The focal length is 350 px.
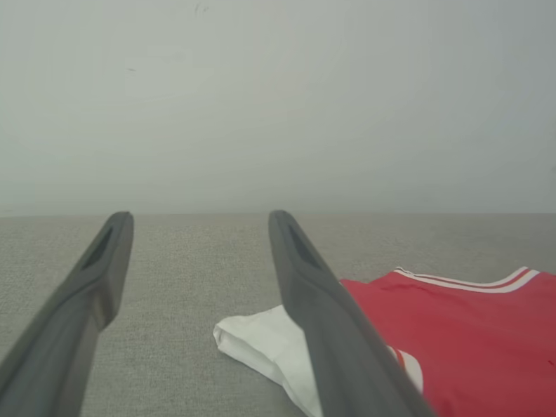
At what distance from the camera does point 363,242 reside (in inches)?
16.65

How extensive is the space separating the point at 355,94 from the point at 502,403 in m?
0.486

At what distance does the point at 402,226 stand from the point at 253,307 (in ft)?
0.863

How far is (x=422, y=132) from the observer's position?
67.9 cm

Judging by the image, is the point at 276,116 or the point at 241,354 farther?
the point at 276,116

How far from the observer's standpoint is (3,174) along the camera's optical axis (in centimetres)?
51.6

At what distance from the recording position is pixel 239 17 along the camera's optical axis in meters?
0.506

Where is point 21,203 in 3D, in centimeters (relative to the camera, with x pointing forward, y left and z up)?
(54.6, 46.2, 0.7)

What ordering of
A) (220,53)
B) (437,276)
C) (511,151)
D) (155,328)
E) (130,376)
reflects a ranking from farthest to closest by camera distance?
(511,151)
(220,53)
(437,276)
(155,328)
(130,376)

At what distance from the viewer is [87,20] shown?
1.474 feet

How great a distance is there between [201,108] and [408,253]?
371 mm

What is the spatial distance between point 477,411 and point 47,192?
2.094 feet

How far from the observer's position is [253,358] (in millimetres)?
245

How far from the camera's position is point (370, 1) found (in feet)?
1.793

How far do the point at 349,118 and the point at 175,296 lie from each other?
46.3 centimetres

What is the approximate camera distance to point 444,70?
63.5 centimetres

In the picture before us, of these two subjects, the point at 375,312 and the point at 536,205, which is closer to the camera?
the point at 375,312

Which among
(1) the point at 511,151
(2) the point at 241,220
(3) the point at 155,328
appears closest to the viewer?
(3) the point at 155,328

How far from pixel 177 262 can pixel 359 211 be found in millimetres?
470

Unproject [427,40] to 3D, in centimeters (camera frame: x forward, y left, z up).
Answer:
(60.0, -24.3, 27.8)

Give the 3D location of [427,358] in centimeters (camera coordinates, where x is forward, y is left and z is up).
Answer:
(27.8, -11.0, -11.1)

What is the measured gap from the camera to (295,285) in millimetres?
83

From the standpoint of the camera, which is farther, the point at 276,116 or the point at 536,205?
the point at 536,205
